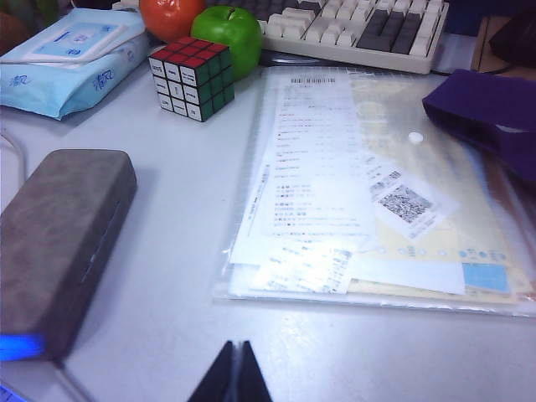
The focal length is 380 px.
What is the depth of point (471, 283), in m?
0.23
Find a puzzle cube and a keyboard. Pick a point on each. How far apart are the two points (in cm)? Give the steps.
Puzzle cube: pixel (193, 70), depth: about 35.3 cm
Keyboard: pixel (383, 33), depth: about 43.3 cm
Difference in the image plane: about 21.1 cm
Depth difference = 43.3 - 35.3 = 8.0 cm
Distance = sqrt(difference in the image plane^2 + depth difference^2) = sqrt(21.1^2 + 8.0^2) = 22.6 cm
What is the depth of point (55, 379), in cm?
20.6
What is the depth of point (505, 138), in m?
0.28
